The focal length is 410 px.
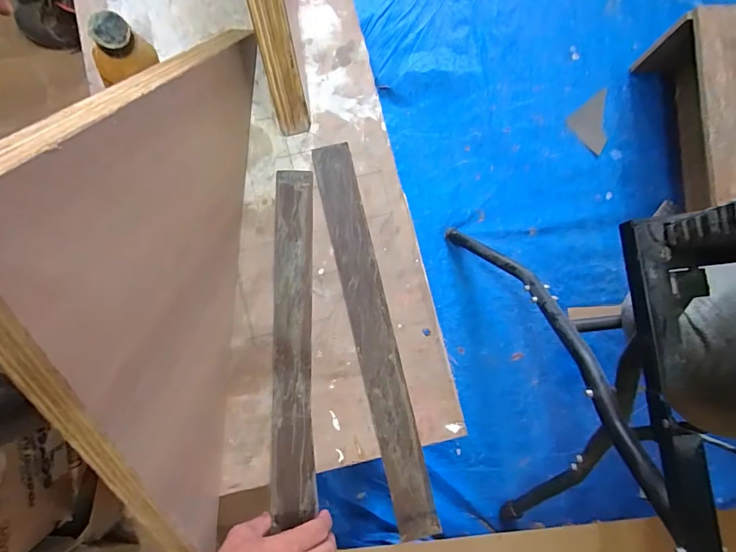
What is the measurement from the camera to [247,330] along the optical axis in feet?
1.571

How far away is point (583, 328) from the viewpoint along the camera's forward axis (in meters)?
0.740

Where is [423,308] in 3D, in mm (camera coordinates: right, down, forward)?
(65, 38, 474)

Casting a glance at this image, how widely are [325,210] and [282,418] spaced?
246 millimetres

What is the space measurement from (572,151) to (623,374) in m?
0.685

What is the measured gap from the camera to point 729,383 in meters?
0.544

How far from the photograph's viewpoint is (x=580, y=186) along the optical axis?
108.2 centimetres

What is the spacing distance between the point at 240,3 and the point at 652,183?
41.31 inches

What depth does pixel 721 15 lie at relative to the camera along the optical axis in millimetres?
887

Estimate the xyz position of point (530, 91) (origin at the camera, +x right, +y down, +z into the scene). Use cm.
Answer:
(43.9, -49.7, 111.0)

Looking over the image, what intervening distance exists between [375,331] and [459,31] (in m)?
1.015

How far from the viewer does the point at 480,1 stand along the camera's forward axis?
1.149 m

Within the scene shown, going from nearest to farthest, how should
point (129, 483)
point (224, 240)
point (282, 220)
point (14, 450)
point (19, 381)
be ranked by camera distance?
point (19, 381), point (129, 483), point (224, 240), point (282, 220), point (14, 450)

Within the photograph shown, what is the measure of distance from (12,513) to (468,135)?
123.1cm

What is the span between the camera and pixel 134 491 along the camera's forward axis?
1.090ft

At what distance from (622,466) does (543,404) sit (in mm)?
218

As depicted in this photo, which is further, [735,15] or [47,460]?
[735,15]

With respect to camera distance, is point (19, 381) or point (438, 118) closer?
point (19, 381)

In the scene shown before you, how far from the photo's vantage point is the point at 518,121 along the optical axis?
109.7 cm

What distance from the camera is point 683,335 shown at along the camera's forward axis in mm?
555

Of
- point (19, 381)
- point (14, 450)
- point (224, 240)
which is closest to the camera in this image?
point (19, 381)

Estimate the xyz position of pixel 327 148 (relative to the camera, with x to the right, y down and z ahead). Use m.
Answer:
(-0.049, -0.155, 0.497)

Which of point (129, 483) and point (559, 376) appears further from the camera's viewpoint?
point (559, 376)
